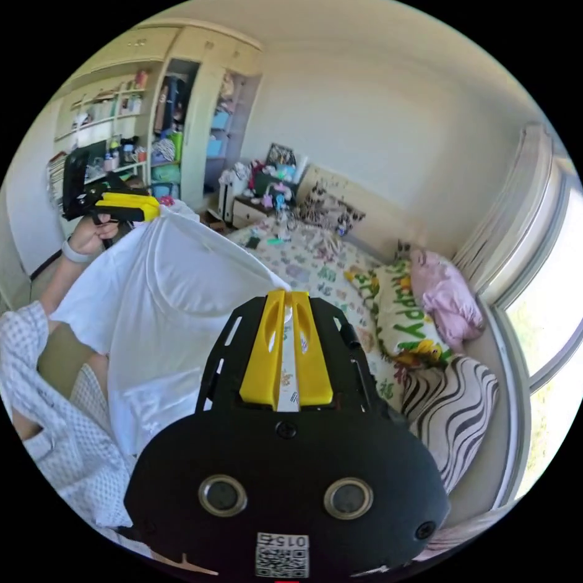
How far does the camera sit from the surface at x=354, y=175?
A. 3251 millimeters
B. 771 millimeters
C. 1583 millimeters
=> C
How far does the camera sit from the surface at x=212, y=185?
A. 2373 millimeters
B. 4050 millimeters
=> A
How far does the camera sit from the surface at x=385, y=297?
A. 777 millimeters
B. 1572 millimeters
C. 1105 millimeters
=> C
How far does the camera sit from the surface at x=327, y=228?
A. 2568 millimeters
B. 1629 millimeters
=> B
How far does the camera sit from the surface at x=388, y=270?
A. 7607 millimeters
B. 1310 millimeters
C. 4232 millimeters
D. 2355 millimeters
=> B
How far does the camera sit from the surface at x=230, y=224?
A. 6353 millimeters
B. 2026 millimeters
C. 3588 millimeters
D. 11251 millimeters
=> B
